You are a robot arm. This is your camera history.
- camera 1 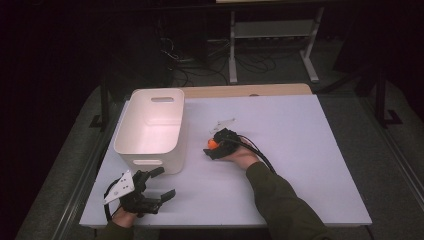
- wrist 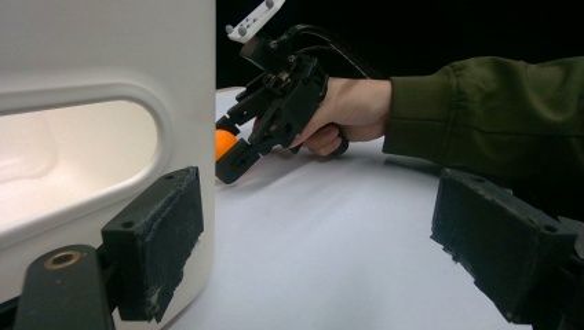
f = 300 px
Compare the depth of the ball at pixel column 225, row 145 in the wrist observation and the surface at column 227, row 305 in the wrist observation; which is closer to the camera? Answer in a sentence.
The surface at column 227, row 305 in the wrist observation is nearer the lens.
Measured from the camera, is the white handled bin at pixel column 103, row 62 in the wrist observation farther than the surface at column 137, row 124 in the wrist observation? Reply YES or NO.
NO
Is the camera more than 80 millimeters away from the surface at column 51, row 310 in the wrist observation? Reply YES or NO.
NO
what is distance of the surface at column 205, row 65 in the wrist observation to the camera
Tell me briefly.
Looks like 120 millimeters.
